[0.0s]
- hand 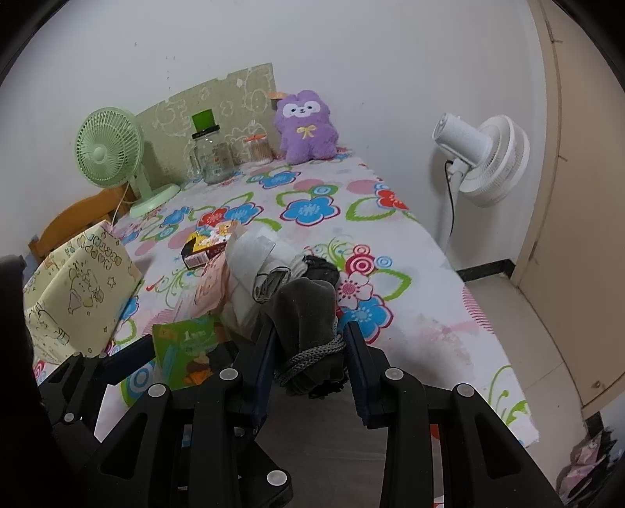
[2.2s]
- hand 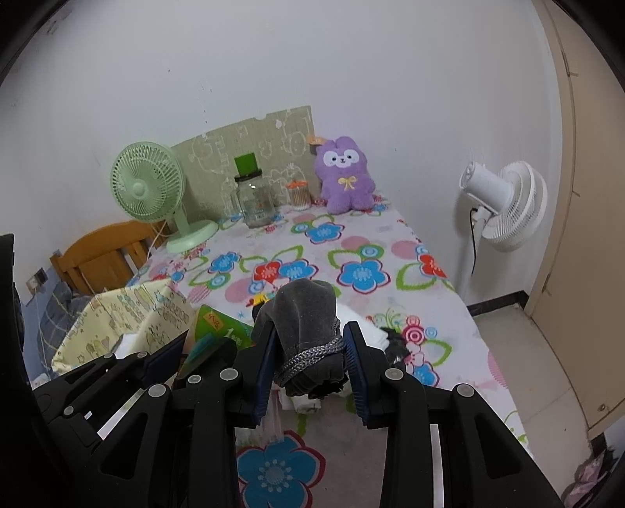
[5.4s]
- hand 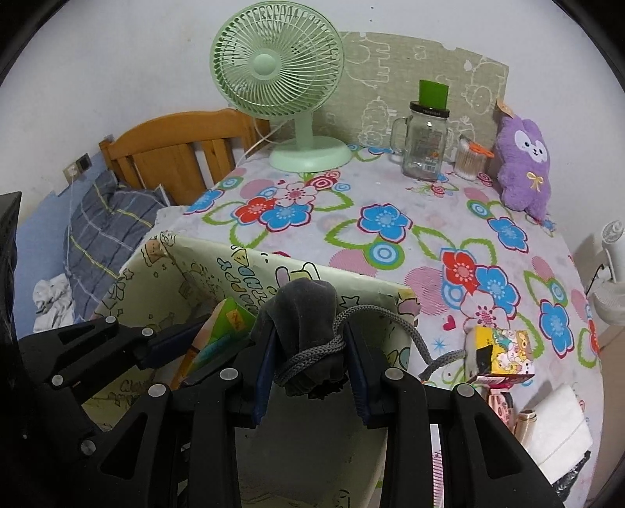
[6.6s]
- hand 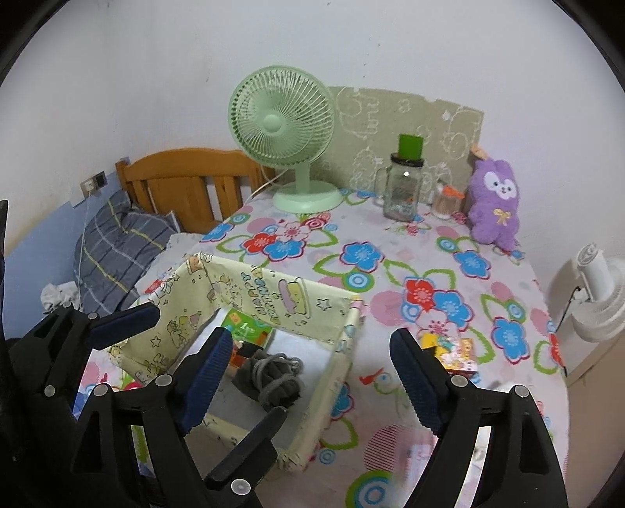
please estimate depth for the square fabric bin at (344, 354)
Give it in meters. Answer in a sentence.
The distance between the lens and the square fabric bin at (344, 354) is 0.166m.
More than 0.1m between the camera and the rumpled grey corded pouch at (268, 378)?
Yes.
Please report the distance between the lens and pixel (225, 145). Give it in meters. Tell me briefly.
Pixel (225, 145) sits 0.676m from the camera.
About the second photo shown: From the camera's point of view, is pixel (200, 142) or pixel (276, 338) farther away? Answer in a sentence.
As for pixel (276, 338) and pixel (200, 142), the farther away is pixel (200, 142).
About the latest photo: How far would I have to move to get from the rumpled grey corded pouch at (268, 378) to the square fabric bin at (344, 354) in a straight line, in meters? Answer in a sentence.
The direct distance between the rumpled grey corded pouch at (268, 378) and the square fabric bin at (344, 354) works out to 0.078m.
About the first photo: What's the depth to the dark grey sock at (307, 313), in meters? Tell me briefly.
The depth of the dark grey sock at (307, 313) is 0.107m.
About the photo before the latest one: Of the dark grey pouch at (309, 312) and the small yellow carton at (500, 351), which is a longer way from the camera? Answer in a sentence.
Of the dark grey pouch at (309, 312) and the small yellow carton at (500, 351), the more distant from the viewpoint is the small yellow carton.
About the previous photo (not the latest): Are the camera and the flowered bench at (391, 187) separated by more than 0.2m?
Yes.
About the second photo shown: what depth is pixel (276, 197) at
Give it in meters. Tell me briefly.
From the lens, pixel (276, 197) is about 0.704m away.
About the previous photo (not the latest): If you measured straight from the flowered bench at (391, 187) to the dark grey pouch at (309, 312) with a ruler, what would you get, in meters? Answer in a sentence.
From the flowered bench at (391, 187) to the dark grey pouch at (309, 312) it is 0.335m.
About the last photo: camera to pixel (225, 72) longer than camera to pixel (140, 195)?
No.
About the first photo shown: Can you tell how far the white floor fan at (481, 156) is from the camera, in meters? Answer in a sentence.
The white floor fan at (481, 156) appears at a camera distance of 0.460m.
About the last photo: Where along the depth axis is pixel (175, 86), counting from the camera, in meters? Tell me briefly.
The distance from the camera to pixel (175, 86) is 0.573m.
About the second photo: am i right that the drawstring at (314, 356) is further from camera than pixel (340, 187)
No.
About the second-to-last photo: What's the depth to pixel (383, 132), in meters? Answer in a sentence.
The distance between the camera and pixel (383, 132) comes out to 0.471m.
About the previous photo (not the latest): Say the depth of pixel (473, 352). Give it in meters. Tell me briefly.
The estimated depth of pixel (473, 352) from the camera is 0.164m.
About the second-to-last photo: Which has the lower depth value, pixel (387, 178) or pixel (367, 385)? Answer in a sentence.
Looking at pixel (387, 178) and pixel (367, 385), what sits nearer the lens is pixel (367, 385).
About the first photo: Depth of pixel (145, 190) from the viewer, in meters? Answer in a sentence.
As far as I can tell, pixel (145, 190) is 0.535m from the camera.
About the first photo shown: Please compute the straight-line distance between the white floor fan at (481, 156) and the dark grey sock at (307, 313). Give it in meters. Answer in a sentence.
Going straight from the white floor fan at (481, 156) to the dark grey sock at (307, 313) covers 0.646m.
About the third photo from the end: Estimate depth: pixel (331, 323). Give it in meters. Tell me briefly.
The photo places pixel (331, 323) at a depth of 0.108m.
